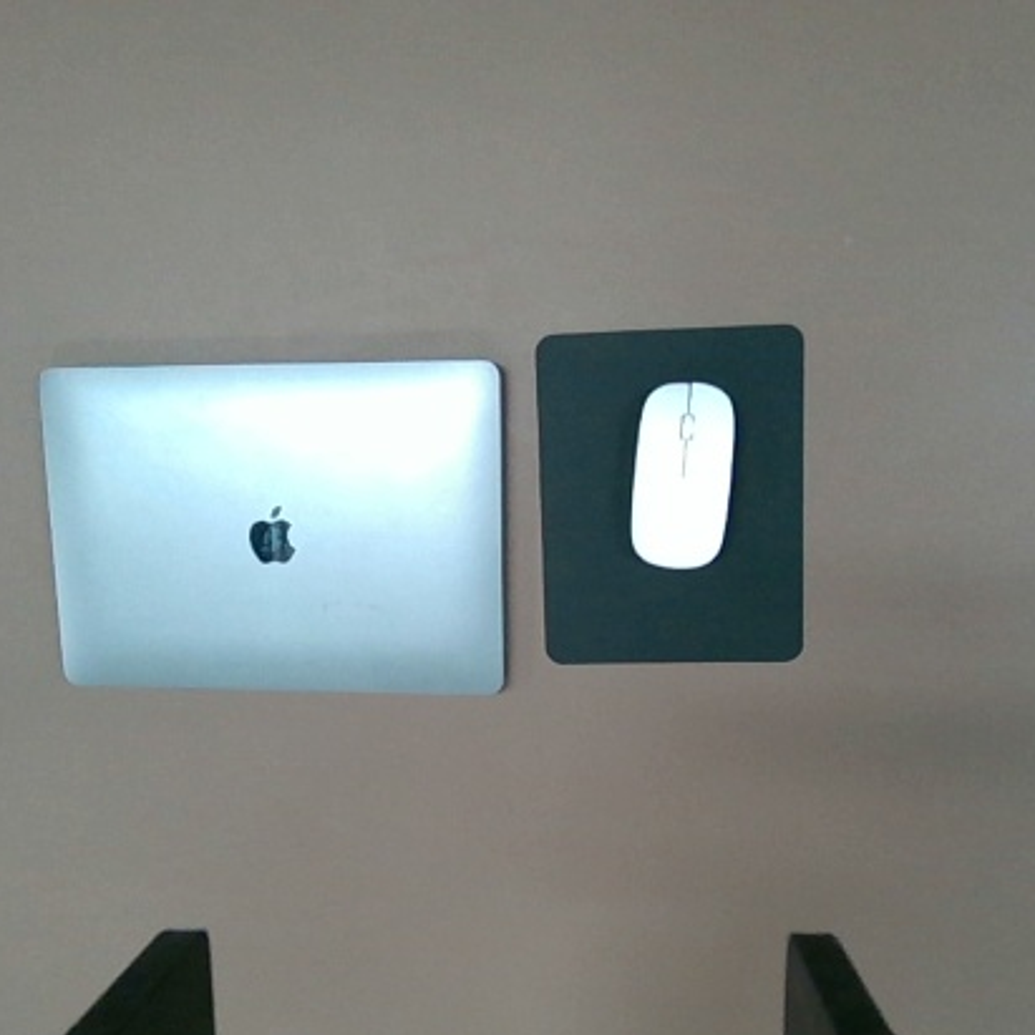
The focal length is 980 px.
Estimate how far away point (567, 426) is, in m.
0.615
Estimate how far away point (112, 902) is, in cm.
69.7
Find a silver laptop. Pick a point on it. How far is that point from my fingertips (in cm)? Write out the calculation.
Where the fingertips would meet: at (498, 984), depth ≈ 16.4 cm
Silver laptop: at (275, 527), depth ≈ 63.5 cm
Ahead = object depth - fingertip depth = 63.5 - 16.4 = 47.1 cm
Right of the fingertips ≈ -17.4 cm
Down from the fingertips ≈ -11.9 cm
Total distance = √(ahead² + right² + down²) = √(47.1² + (-17.4)² + (-11.9)²) = 51.6 cm
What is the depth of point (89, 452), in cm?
64.0
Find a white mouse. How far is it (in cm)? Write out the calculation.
Pixel: (688, 416)
Edge pixels: (675, 568), (690, 383)
Span in pixels = √((690 - 675)² + (568 - 383)²) = 186 px
True span ≈ 11.4 cm
Depth = focal length × true span / span in pixels = 980 × 11.4 / 186 = 60.1 cm
